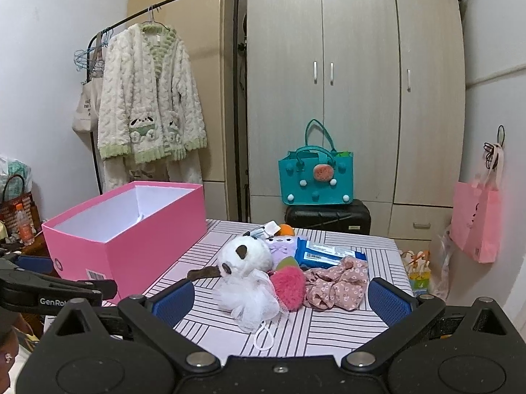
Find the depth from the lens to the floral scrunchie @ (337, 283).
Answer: Roughly 36.3 cm from the viewpoint.
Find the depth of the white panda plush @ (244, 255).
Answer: Roughly 38.2 cm from the viewpoint.
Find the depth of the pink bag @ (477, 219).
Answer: Roughly 81.6 cm from the viewpoint.
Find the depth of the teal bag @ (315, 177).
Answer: Roughly 104.9 cm from the viewpoint.
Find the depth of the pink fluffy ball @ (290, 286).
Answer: Roughly 34.9 cm from the viewpoint.
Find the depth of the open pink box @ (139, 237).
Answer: Roughly 36.6 cm from the viewpoint.
